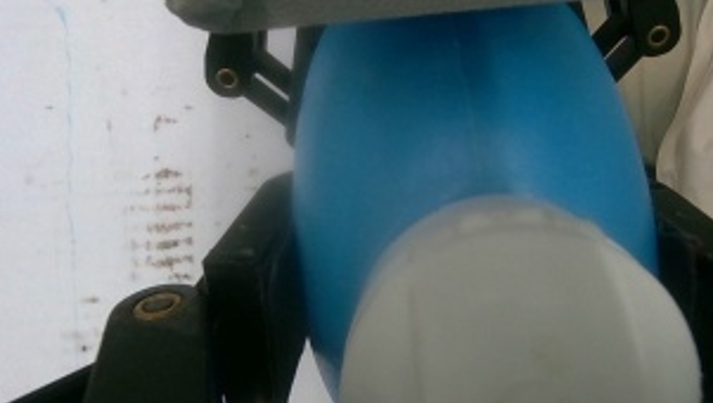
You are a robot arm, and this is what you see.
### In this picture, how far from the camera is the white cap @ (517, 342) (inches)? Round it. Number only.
2

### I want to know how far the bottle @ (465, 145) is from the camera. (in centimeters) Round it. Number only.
7

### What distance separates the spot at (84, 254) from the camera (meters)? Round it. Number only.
0.35

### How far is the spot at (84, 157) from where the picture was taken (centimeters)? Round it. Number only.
34

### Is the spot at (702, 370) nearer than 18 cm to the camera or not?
yes

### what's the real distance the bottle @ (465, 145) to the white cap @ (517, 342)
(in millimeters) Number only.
28

